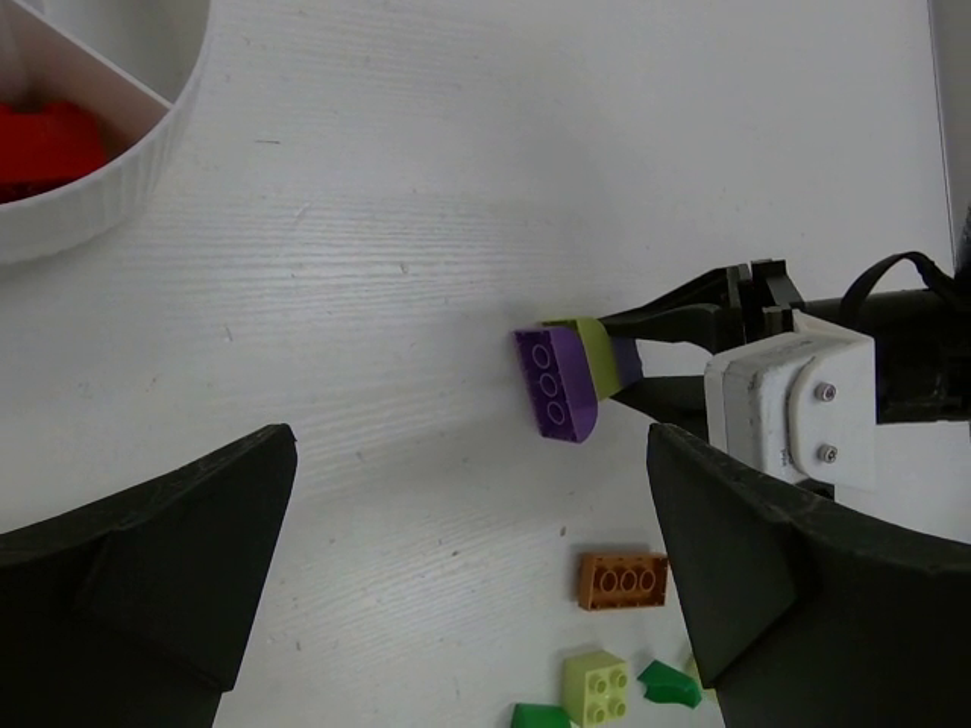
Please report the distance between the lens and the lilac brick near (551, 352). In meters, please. 0.306 metres.
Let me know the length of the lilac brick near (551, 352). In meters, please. 0.062 metres.
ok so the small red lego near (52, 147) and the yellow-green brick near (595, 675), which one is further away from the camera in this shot The yellow-green brick.
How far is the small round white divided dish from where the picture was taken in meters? 0.157 metres.
